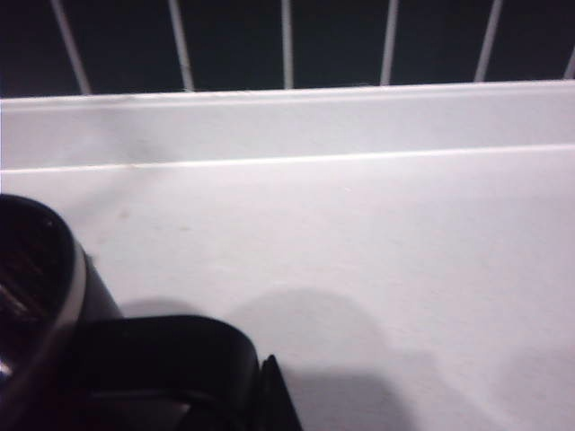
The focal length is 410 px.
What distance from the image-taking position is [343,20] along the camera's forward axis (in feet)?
0.966

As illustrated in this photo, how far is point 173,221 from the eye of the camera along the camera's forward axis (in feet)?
0.928

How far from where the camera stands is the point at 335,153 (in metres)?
0.346

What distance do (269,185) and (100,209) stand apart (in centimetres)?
12.3

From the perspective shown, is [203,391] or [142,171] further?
[142,171]

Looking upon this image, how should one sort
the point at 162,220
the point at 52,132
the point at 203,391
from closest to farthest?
the point at 203,391 < the point at 162,220 < the point at 52,132

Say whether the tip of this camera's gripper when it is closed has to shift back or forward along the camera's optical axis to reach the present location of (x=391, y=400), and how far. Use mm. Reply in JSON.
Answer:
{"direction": "forward", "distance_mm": 88}

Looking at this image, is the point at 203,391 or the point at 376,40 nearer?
the point at 203,391

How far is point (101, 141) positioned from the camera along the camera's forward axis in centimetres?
32.2

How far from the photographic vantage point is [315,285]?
236 millimetres

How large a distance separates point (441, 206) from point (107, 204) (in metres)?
0.242

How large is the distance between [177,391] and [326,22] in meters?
0.280

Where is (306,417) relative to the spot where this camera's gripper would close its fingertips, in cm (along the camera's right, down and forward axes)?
(1.5, 5.1, 8.2)

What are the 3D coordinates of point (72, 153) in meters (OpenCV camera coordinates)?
(-0.175, -0.048, 0.326)

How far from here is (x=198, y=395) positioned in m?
0.078

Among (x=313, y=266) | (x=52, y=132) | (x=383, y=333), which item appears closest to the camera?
(x=383, y=333)

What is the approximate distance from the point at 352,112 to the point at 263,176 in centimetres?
8.7

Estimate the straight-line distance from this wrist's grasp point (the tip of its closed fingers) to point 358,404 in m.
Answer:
0.105

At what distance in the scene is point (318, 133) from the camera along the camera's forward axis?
1.094ft

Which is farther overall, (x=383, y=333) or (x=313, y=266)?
(x=313, y=266)

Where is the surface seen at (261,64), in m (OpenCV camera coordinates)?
(-0.023, -0.113, 0.309)

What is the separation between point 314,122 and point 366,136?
0.045 meters

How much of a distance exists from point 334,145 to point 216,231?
12.9cm

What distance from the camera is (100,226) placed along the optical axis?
0.277 metres

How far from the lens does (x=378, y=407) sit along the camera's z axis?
7.12 inches

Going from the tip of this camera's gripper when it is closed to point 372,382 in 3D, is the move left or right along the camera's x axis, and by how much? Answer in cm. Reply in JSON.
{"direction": "right", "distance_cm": 4.6}

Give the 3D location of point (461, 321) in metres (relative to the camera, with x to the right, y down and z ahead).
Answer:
(0.089, 0.057, 0.216)
